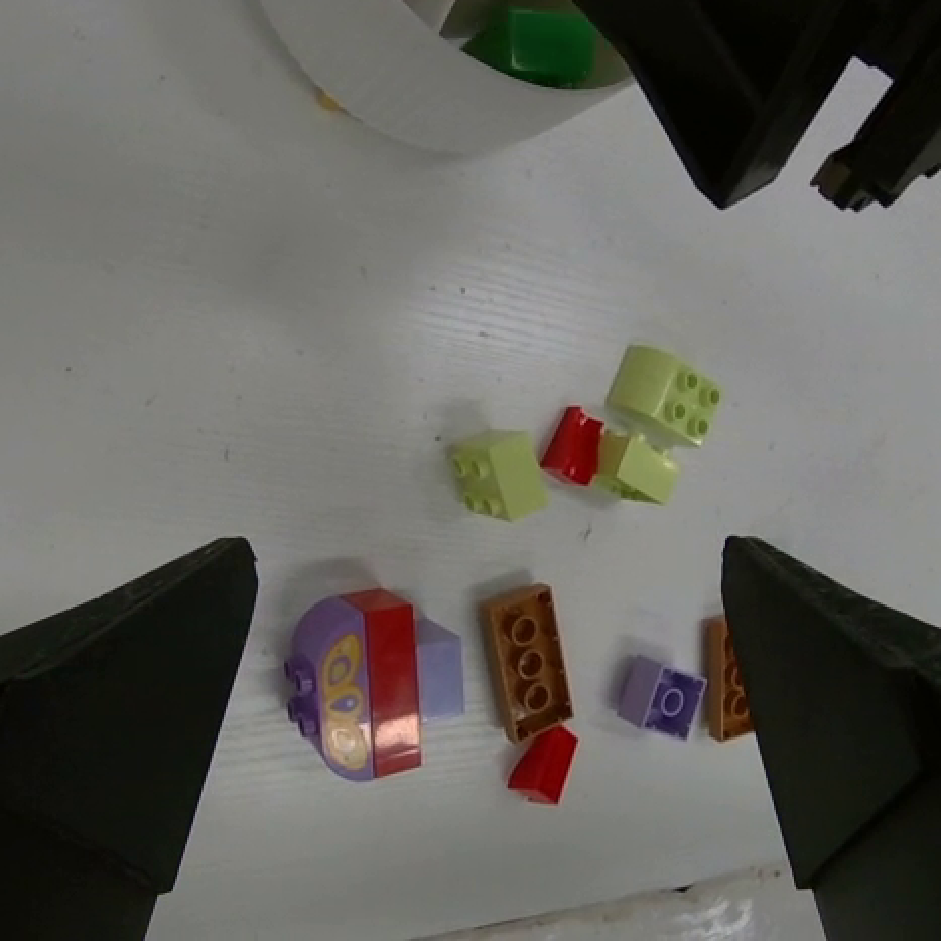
Is the green brick at 639,472's width under 6.8 centimeters? (yes/no) yes
How far off is the green lego at 496,468 from the green brick at 639,472? approximately 7.1 centimeters
